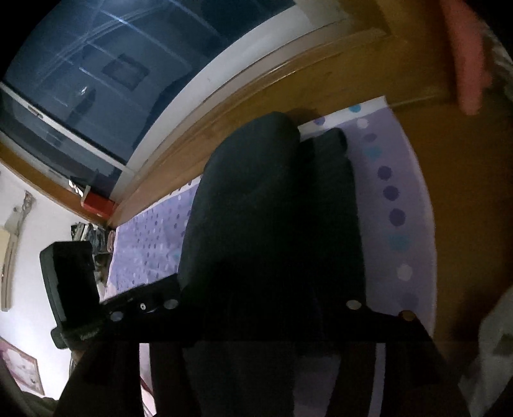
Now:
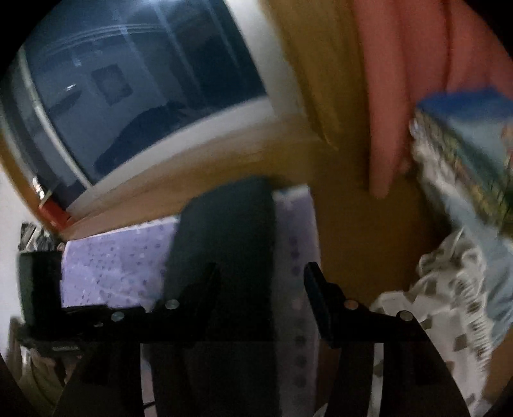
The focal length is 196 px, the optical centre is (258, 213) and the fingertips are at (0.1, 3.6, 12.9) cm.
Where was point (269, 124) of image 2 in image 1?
[306, 35]
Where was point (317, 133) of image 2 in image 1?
[375, 27]
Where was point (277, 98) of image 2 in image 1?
[308, 3]
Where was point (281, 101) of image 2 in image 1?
[314, 5]
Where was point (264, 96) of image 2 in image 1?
[291, 6]
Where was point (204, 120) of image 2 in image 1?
[223, 52]
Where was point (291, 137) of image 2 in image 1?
[338, 41]
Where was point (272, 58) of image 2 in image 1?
out of view
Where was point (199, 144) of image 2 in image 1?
[224, 78]
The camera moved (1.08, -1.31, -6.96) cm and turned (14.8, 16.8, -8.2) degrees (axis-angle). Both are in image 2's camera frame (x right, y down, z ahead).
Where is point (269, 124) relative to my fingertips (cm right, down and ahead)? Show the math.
Match in image 1: (306, 35)
Lens distortion: too large to triangulate
Depth by eye ~ 26.4 cm
Right of the camera ~ 1.6 cm
Down from the camera ~ -13.0 cm
From the fingertips = (right, down, depth) - fingertips = (1.6, -13.0, 26.4) - (0.1, 3.6, 12.9) = (1.5, -16.6, 13.5) cm
Between the fingers? no
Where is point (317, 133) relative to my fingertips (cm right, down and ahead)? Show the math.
Match in image 1: (375, 27)
Lens distortion: too large to triangulate
Depth by eye ~ 20.3 cm
Right of the camera ~ 6.7 cm
Down from the camera ~ -9.2 cm
From the fingertips = (right, down, depth) - fingertips = (6.7, -9.2, 20.3) - (0.1, 3.6, 12.9) = (6.6, -12.8, 7.4) cm
Between the fingers? no
